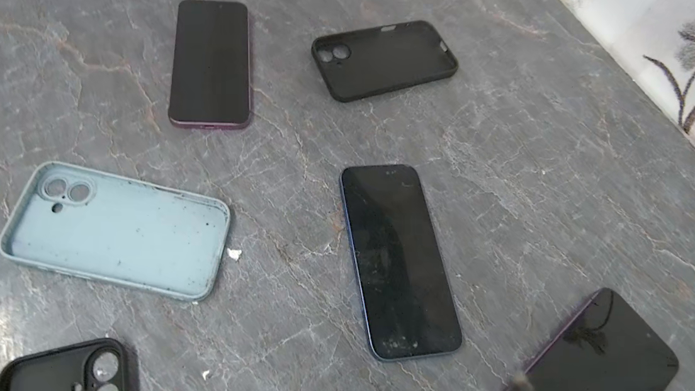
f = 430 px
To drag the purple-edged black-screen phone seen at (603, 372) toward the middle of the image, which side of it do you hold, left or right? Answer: left
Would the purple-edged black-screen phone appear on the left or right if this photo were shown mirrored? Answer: left
